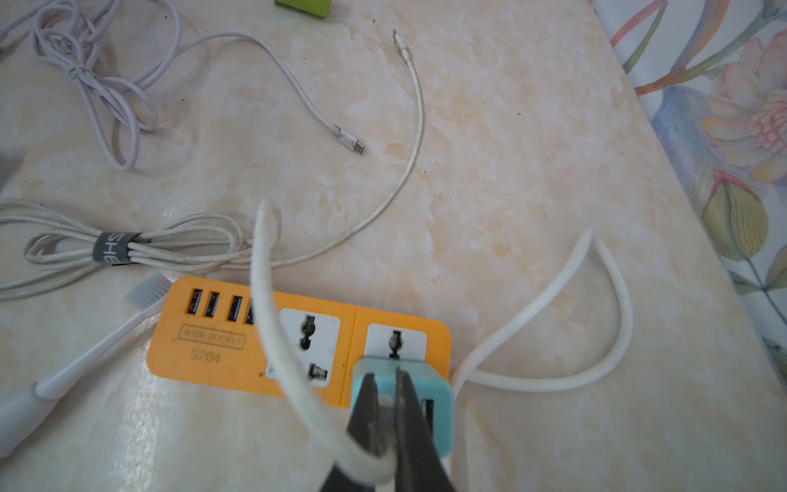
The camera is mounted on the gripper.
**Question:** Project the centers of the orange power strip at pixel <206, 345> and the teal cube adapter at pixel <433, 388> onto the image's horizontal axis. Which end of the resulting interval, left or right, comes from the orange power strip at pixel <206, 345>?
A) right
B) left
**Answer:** B) left

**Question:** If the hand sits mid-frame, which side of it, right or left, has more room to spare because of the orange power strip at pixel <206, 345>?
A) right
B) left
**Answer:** A) right

